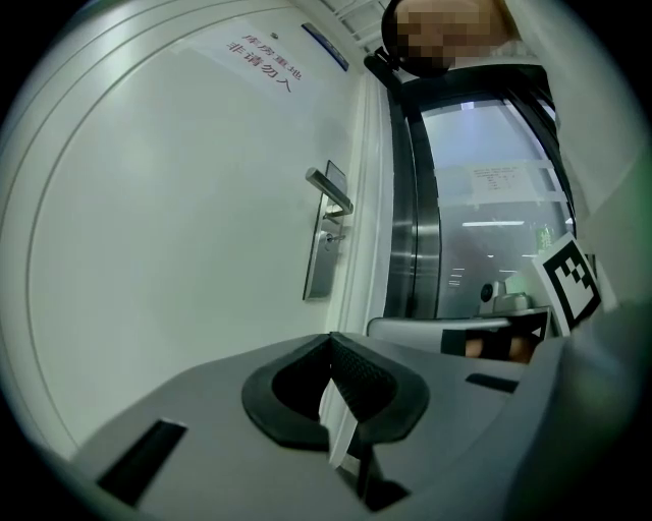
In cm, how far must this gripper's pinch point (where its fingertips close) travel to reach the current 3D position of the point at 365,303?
30.0

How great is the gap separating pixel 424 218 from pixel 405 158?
0.360m

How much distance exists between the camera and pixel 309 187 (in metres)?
0.301

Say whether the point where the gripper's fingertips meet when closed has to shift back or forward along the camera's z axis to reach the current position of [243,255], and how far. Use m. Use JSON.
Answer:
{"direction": "forward", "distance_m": 0.099}

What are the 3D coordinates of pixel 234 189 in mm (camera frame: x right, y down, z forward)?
(-134, -102, 192)

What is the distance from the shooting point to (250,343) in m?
0.208

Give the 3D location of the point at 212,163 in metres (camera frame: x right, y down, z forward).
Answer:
(-0.158, -0.133, 0.162)

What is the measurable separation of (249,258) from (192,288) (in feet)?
0.289

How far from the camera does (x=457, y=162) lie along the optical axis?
559 mm

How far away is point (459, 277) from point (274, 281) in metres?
0.684

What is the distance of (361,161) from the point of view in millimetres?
403

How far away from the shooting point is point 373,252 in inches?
16.00

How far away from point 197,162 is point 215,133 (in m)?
0.056

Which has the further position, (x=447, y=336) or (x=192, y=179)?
(x=192, y=179)

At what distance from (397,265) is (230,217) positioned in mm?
572

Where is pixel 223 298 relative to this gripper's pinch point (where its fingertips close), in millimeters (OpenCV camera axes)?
(-149, 0, 73)

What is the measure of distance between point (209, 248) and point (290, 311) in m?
0.172

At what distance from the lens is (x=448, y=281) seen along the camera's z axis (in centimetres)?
54.1

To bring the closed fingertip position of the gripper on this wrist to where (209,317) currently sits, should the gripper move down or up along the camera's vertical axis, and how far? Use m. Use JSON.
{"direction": "down", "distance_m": 0.024}

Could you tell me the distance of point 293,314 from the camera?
0.276m

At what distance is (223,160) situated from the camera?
0.173 metres

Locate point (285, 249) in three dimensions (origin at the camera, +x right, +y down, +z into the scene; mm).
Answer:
(-73, -17, 265)

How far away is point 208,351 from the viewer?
16.0 cm

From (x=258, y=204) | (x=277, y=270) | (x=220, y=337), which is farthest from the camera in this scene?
(x=277, y=270)

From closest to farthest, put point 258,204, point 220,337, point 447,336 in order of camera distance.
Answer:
point 447,336 → point 220,337 → point 258,204

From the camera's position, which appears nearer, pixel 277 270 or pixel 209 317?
pixel 209 317

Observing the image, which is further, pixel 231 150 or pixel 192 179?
pixel 231 150
